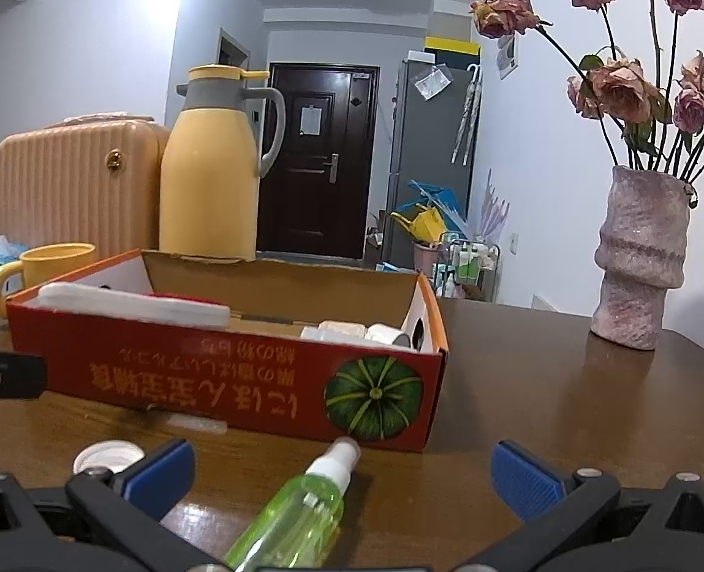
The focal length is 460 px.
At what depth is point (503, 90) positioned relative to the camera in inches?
87.75

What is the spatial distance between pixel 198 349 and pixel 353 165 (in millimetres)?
4528

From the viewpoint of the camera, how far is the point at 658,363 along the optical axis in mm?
483

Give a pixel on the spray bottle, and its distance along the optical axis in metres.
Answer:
(298, 513), 0.173 metres

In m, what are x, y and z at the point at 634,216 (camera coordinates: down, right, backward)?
(-0.099, 0.363, -0.504)

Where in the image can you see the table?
(619, 415)

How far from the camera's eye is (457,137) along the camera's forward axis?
2.939 meters

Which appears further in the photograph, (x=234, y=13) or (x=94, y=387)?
(x=234, y=13)

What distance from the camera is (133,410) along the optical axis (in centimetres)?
28.6

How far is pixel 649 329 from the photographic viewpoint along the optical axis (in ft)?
1.713

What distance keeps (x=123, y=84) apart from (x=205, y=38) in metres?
0.769

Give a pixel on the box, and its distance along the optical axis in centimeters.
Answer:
(246, 378), 26.8 centimeters

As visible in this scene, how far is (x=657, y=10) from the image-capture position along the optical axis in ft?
2.345

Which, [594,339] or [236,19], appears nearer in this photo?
[594,339]

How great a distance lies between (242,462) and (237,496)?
3.3 cm

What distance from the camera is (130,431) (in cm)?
26.0

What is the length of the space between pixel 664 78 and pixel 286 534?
1040mm

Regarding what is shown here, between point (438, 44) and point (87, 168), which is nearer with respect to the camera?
point (87, 168)

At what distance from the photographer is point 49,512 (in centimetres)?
6.5

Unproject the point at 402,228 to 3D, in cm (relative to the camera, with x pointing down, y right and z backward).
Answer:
(-38.9, 34.0, -307.9)
